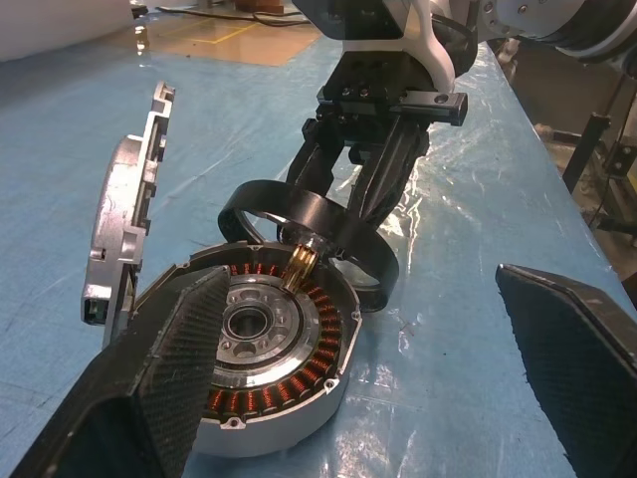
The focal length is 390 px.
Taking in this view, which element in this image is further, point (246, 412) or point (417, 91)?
point (417, 91)

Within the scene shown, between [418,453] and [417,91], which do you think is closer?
[418,453]

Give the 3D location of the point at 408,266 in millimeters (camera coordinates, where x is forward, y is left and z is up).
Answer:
(231, -52, -14)

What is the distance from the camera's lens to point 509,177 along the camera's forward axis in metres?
0.33

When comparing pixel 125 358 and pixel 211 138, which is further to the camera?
pixel 211 138

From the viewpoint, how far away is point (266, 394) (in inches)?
5.41

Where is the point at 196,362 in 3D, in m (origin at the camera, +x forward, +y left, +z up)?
(0.080, 0.026, -0.025)

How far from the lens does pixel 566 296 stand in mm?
75

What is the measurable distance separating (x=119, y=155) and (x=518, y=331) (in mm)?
113

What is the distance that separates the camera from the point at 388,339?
189mm

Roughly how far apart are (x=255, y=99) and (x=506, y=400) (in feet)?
1.36

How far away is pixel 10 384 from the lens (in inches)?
6.57

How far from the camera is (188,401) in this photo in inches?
2.95

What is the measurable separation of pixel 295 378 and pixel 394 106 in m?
0.12

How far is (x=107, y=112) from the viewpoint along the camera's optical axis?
425 mm

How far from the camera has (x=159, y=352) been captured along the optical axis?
2.55 inches

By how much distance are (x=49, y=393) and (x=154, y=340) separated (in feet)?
0.46
